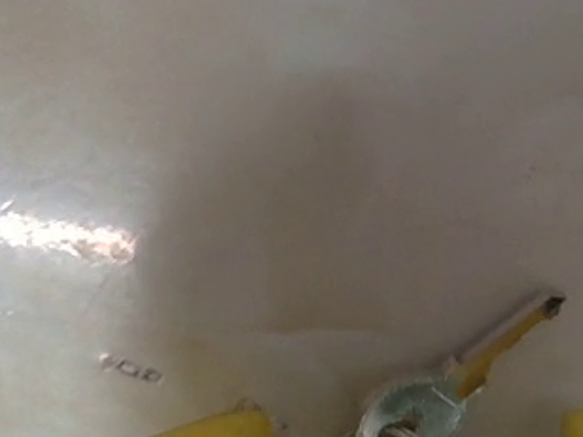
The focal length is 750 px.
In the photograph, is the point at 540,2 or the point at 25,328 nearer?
the point at 540,2

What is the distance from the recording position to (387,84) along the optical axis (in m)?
0.080

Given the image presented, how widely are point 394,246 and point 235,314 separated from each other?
0.021 meters

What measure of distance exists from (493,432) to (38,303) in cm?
5.8

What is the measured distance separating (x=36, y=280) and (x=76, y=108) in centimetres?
2.2

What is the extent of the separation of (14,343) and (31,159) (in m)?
0.024

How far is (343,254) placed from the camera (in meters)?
0.088

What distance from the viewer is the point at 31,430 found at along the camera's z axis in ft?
0.334

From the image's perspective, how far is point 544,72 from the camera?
0.077 m

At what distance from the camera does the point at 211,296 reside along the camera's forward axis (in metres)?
0.092

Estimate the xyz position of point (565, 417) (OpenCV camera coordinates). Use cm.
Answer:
(3.3, 2.4, 8.8)

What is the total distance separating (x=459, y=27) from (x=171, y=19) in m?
0.031

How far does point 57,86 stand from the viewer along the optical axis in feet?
0.281

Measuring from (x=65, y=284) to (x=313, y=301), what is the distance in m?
0.029

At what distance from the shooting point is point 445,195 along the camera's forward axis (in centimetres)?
8.4

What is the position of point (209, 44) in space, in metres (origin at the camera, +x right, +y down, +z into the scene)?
(-0.009, -0.019, 0.082)

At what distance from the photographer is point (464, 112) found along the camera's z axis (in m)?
0.080

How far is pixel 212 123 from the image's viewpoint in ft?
0.278

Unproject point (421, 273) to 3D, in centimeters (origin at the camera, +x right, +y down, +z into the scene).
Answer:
(1.5, 0.6, 8.7)
